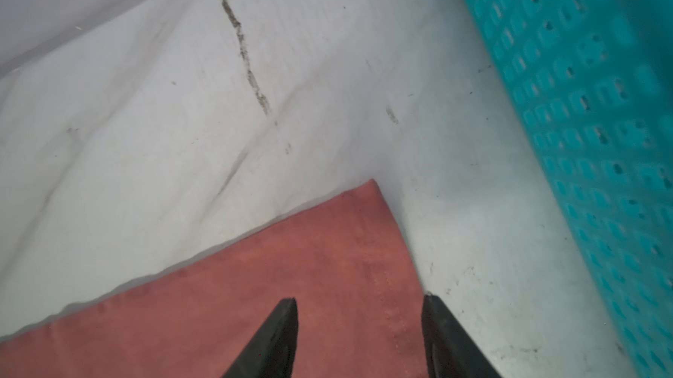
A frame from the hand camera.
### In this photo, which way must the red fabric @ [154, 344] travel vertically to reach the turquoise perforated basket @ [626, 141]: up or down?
up

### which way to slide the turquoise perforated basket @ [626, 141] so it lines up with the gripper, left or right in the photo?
left

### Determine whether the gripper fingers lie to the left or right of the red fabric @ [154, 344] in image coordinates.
right

